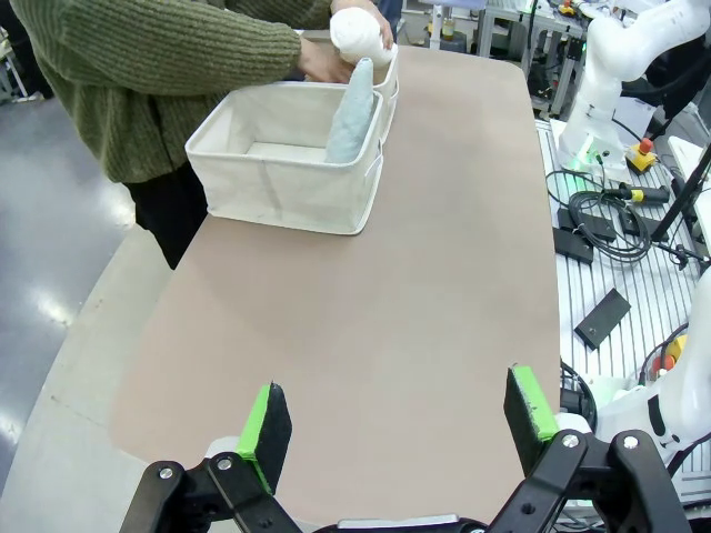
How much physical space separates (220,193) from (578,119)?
0.91 meters

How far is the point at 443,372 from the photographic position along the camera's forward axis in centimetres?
50.2

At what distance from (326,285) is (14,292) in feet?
6.98

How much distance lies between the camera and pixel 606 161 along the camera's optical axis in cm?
92.7

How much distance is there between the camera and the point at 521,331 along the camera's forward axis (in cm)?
53.2

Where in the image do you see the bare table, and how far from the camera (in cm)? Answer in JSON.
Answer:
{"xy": [367, 312], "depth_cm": 55.6}

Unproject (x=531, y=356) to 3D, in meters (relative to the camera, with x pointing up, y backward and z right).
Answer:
(-0.119, -0.509, 0.244)

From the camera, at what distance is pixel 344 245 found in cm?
62.4

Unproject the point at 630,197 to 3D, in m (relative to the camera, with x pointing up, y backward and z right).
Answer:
(0.190, -0.854, 0.712)

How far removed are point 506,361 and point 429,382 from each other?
111mm

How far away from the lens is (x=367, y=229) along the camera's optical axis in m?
0.64

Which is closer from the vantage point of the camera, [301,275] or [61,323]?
[301,275]

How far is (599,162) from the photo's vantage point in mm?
922

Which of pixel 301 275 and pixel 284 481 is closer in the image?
pixel 284 481

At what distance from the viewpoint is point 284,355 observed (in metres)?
0.52

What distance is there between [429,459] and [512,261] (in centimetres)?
33.1

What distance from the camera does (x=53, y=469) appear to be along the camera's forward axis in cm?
113.9
